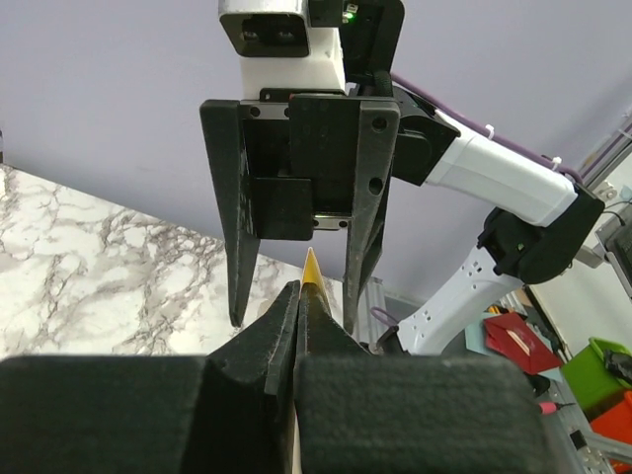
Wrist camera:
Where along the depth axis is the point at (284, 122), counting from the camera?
Approx. 217 millimetres
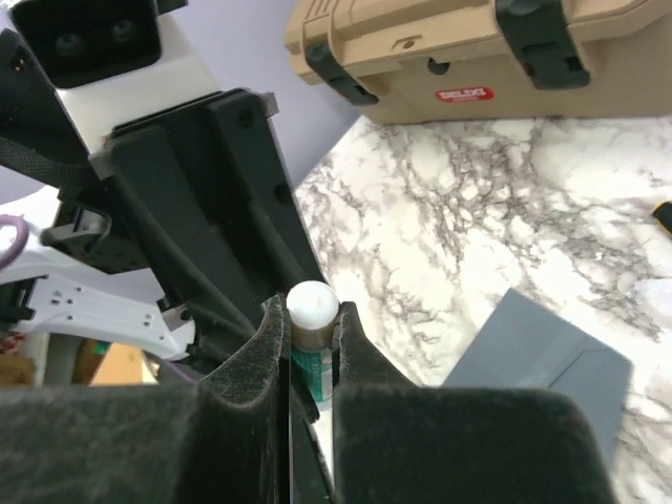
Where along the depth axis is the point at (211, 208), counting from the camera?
Approx. 173 millimetres
